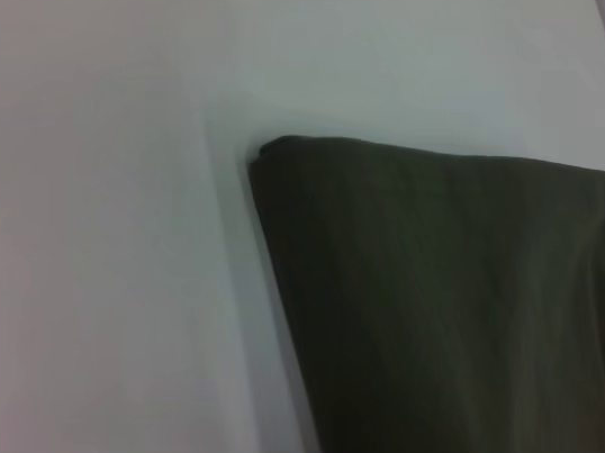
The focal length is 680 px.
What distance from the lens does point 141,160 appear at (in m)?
0.195

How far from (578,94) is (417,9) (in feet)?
0.871

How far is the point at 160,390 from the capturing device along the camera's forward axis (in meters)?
0.177

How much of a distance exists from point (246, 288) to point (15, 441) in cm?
8.5

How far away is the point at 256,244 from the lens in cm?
22.3

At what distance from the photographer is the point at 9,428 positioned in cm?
14.5

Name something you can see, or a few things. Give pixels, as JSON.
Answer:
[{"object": "shirt", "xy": [458, 319]}]

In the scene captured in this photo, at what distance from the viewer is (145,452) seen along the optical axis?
0.553ft

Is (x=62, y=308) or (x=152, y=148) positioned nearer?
(x=62, y=308)

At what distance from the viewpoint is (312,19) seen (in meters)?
0.293

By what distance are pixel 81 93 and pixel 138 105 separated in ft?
0.063

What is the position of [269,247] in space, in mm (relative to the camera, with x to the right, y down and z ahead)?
(-11, 7, 232)

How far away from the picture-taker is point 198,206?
207 millimetres

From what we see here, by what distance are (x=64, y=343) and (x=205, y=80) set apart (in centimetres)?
10.5

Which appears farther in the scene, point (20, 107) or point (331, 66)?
point (331, 66)

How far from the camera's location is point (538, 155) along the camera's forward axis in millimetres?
465

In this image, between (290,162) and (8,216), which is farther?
(290,162)

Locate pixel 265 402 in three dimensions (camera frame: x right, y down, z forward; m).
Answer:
(-0.011, 0.053, 0.206)
